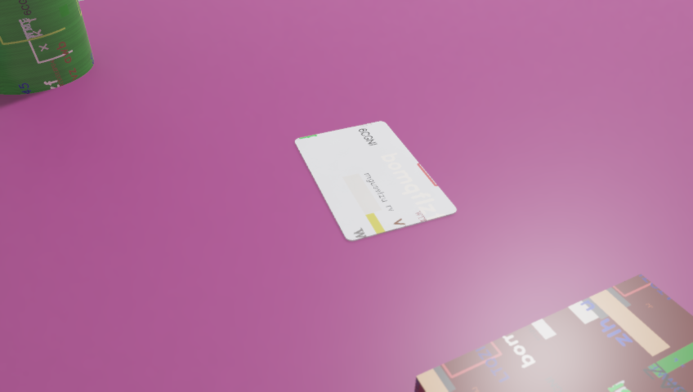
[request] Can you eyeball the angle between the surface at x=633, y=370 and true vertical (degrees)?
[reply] 90
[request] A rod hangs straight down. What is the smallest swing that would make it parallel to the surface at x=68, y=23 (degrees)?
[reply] 3
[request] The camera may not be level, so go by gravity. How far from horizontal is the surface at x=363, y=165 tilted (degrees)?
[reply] 0
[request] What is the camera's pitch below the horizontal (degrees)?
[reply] 39
